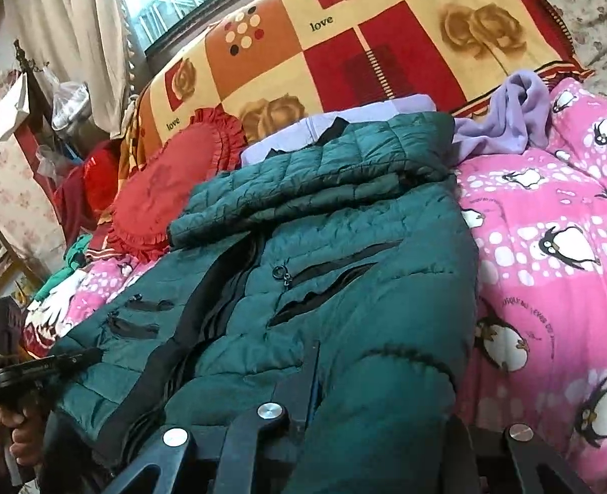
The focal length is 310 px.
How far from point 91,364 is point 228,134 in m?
0.61

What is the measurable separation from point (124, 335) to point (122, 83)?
1.01 metres

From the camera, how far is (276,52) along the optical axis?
64.2 cm

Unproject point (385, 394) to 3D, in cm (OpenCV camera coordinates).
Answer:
(2.1, 3.8, 7.2)

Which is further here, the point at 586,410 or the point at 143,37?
the point at 143,37

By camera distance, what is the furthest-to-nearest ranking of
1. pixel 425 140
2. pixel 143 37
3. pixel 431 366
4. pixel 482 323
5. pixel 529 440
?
1. pixel 143 37
2. pixel 425 140
3. pixel 482 323
4. pixel 431 366
5. pixel 529 440

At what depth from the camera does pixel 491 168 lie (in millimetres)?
350

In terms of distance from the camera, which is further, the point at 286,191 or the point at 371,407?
the point at 286,191

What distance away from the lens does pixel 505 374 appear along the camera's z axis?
151 millimetres

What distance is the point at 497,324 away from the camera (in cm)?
17.6

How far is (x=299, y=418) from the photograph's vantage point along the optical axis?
7.8 cm

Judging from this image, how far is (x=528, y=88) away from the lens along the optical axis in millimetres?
334

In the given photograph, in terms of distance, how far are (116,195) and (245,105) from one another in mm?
556

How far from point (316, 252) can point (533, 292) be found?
0.615 ft

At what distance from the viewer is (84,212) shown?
850 millimetres

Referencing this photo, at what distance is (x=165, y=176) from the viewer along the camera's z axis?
0.70 meters

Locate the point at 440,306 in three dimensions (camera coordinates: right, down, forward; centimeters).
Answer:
(4.9, 2.1, 10.1)

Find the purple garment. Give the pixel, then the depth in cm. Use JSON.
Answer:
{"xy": [513, 120], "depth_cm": 37.5}
